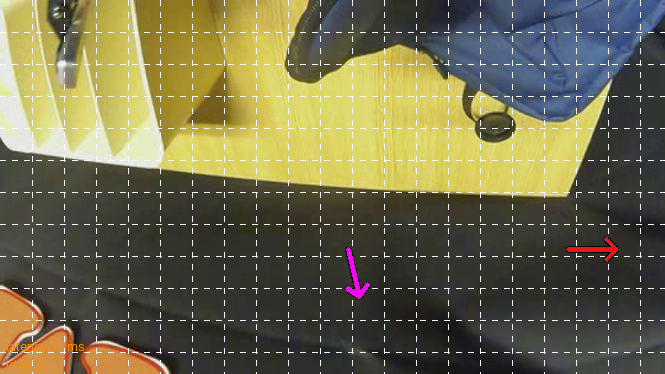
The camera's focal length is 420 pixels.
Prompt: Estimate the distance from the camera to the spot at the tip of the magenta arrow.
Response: The z-distance from the camera to the spot at the tip of the magenta arrow is 46.9 cm.

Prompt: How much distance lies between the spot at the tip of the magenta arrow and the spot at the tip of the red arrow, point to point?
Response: Measured point to point, the spot at the tip of the magenta arrow and the spot at the tip of the red arrow are 33.7 cm apart.

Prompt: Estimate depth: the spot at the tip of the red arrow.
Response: In camera coordinates, the spot at the tip of the red arrow has a depth of 44.1 cm.

